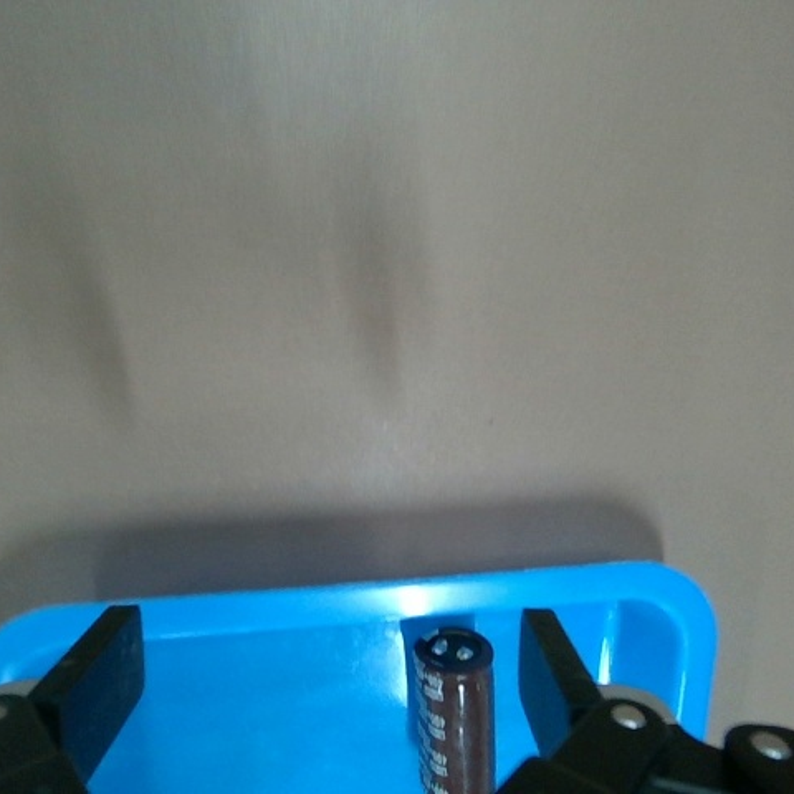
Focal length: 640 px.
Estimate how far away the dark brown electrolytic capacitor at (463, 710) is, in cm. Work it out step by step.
True size ≈ 2.8 cm
Endpoints: (416, 712), (493, 710)
Apparent size = √((493 - 416)² + (712 - 710)²) = 77 px
Depth = focal length · true size / apparent size = 640 · 2.8 / 77 = 23.3 cm
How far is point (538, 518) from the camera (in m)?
0.250
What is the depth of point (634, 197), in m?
0.226
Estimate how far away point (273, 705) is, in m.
0.253
